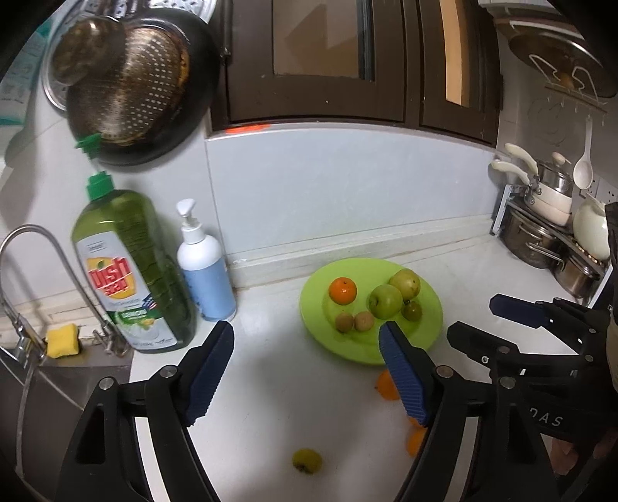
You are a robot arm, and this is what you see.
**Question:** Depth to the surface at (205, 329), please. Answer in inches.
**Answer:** The depth is 12.8 inches.

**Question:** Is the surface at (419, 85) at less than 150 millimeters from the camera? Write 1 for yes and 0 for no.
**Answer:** 0

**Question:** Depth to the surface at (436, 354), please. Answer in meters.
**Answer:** About 0.278 meters from the camera.

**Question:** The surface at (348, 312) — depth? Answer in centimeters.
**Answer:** Somewhere near 34.4 centimeters.

